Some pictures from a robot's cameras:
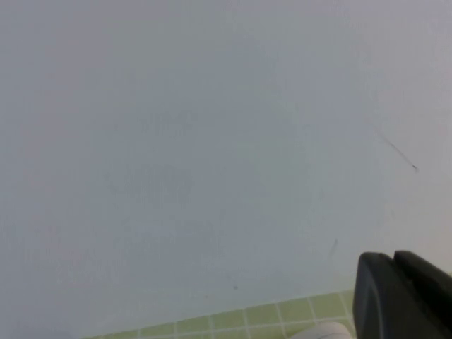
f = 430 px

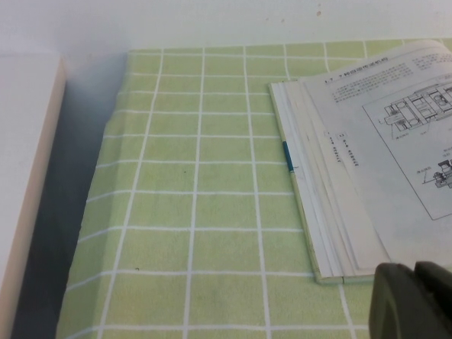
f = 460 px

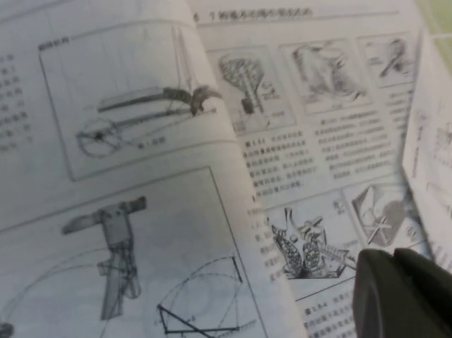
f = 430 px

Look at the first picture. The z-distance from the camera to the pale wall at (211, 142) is 18.5 inches.
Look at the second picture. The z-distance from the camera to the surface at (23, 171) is 15.1 inches.
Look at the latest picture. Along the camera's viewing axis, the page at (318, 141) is 9.3 inches out.
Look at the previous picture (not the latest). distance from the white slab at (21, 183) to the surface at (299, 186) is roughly 8.7 inches
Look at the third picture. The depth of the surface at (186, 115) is 7.6 inches.
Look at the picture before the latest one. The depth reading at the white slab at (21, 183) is 14.6 inches.
